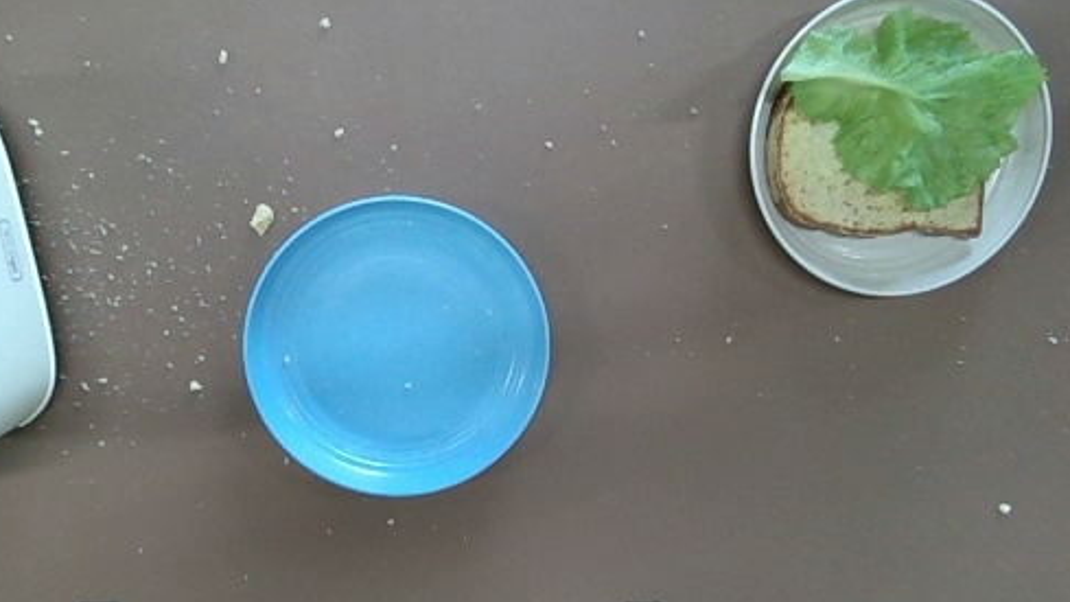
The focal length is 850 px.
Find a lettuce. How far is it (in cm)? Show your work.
Location: (926, 106)
Edge pixels: (867, 182), (937, 21)
Span in the image = sqrt((937 - 867)^2 + (182 - 21)^2) = 176 px
Real span: about 11.3 cm
Distance = focal length * real span / span in the image = 850 * 11.3 / 176 = 54.6 cm
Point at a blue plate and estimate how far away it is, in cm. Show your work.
Location: (394, 340)
Edge pixels: (246, 346), (548, 346)
Span in the image = 548 - 246 = 302 px
Real span: about 19.6 cm
Distance = focal length * real span / span in the image = 850 * 19.6 / 302 = 55.2 cm
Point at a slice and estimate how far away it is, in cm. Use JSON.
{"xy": [819, 198], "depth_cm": 54.4}
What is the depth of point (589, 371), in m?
0.58
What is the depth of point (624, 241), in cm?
56.7
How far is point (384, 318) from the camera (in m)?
0.56
